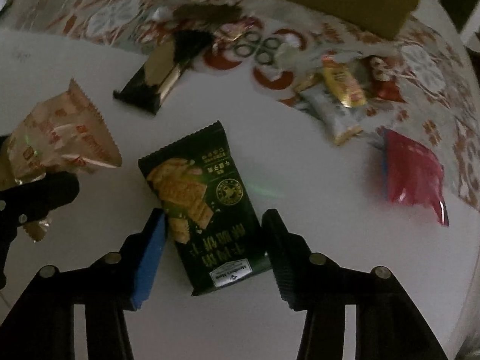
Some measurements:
If the camera had to face away from the red pouch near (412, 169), which way would it rotate, right or left? Left.
A graduated filter darkens the photo progressively toward its bottom edge. Which of the red pouch or the green cracker packet near (214, 225) gets darkened more? The green cracker packet.
Seen from the camera, which direction should I sweep my arm to get from the red pouch over to the green cracker packet near (214, 225): left or right? Left.
